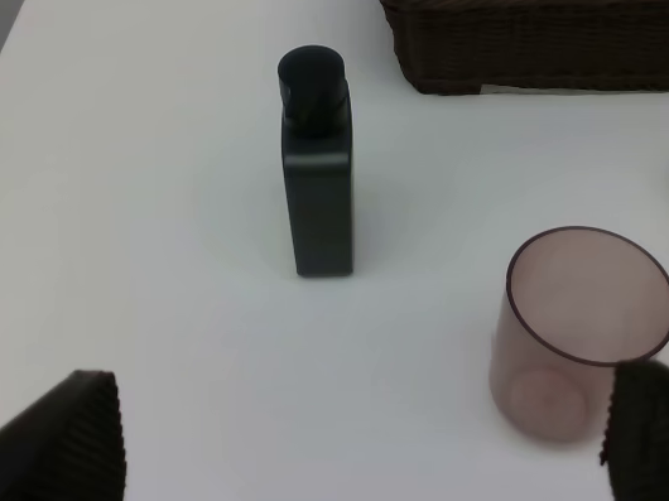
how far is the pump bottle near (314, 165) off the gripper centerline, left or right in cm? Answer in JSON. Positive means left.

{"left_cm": 1.5}

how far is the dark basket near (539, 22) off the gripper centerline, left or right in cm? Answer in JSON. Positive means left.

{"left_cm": -11.7}

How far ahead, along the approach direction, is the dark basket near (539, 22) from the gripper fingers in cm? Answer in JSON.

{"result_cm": 36.9}

